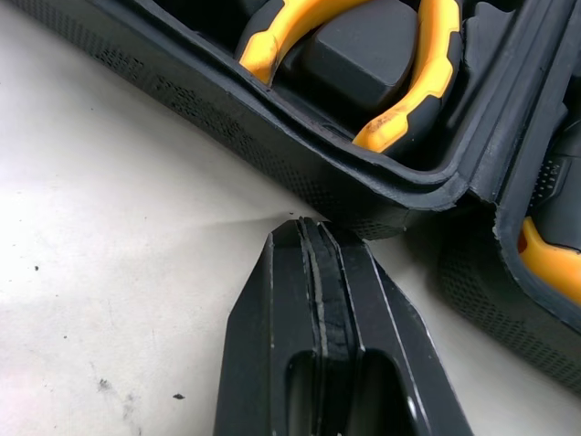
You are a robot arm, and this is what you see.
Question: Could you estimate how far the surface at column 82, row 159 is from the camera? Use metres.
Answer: Maybe 0.098 m.

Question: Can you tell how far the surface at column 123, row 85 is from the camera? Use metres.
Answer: I'd estimate 0.108 m.

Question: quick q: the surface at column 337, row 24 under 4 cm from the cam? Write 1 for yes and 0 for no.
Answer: 0

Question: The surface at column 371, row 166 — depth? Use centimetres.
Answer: Looks like 7.3 cm.

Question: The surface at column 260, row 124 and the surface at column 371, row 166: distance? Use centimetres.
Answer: Just about 2.6 cm.

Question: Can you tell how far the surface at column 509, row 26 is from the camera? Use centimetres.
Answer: 10.7 cm or so.

